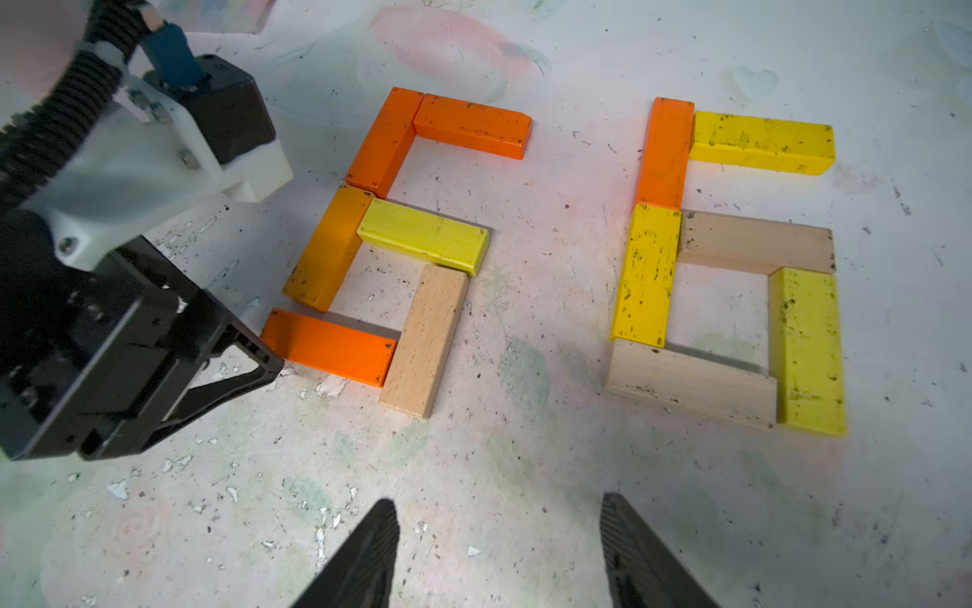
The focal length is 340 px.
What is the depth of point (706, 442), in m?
0.20
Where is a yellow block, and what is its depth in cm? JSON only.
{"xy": [791, 146], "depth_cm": 23.4}
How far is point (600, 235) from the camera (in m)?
0.24
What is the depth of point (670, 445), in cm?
19.8
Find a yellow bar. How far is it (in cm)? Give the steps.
Pixel: (443, 241)
Opposite edges: (364, 217), (484, 254)
Apparent size = sqrt((484 - 364)**2 + (254 - 217)**2) = 126 px
Real size ~ 9.2 cm
Distance from the camera = focal length * real size / apparent size = 340 * 9.2 / 126 = 24.8 cm
